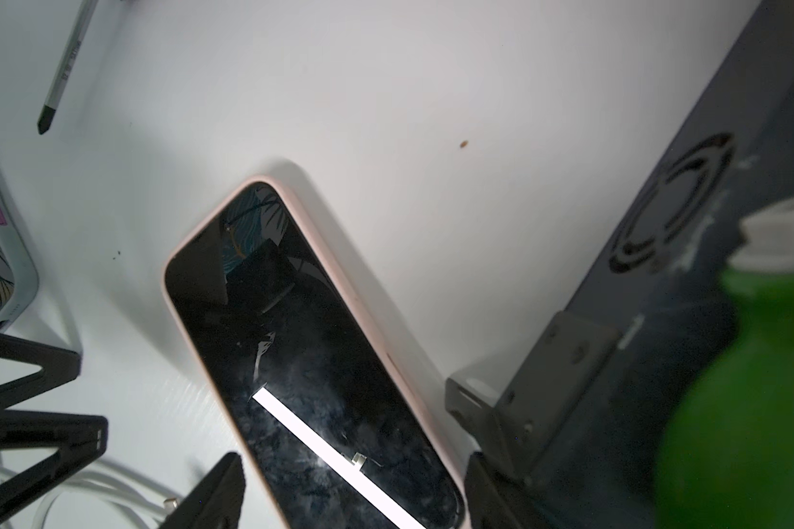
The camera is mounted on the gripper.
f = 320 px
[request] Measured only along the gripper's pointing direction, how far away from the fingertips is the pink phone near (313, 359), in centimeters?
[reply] 4.1 cm.
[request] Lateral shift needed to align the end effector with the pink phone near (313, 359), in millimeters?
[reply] Left by 17 mm.
